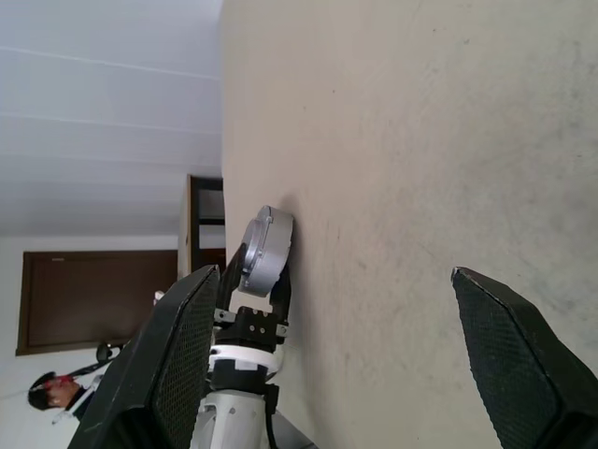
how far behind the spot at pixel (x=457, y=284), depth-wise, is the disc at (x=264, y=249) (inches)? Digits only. 8.9
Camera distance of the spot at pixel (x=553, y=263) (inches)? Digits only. 5.0
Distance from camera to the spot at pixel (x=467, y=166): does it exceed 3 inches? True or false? True.
